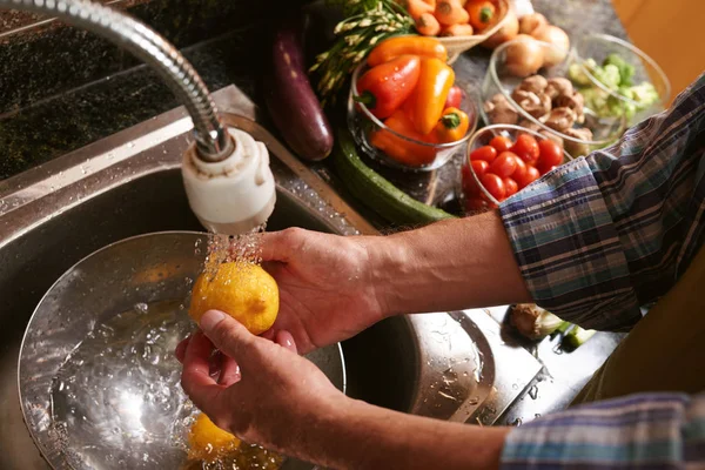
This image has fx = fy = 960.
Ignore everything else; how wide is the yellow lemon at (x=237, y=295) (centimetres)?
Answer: Probably around 5.4 centimeters.
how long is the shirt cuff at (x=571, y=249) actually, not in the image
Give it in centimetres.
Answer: Looks like 16.0 centimeters.
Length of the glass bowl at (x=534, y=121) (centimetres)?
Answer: Estimated 19.3 centimeters.
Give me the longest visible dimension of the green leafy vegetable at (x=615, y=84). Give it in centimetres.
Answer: 13.1 centimeters.
